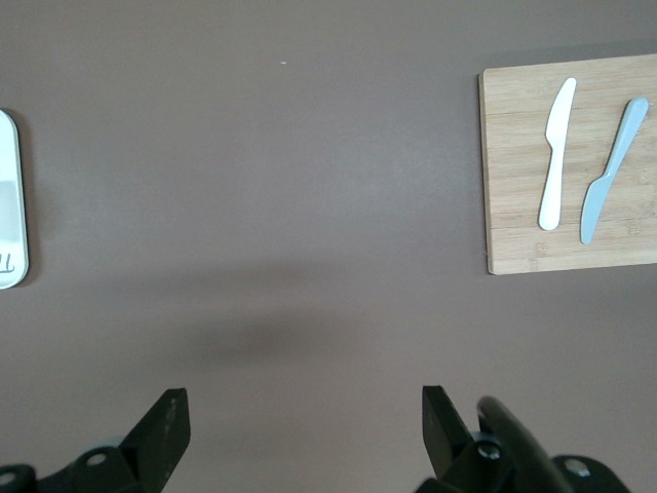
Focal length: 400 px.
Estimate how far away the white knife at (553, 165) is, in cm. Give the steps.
Actual size ≈ 16.6 cm
Edge pixels: (546, 229), (563, 83)
Size in the image = √((563 - 546)² + (229 - 83)²) = 147 px
Distance = focal length × actual size / size in the image = 400 × 16.6 / 147 = 45.2 cm
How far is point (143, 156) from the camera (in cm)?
47.6
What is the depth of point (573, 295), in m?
0.482
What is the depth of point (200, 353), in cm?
49.6
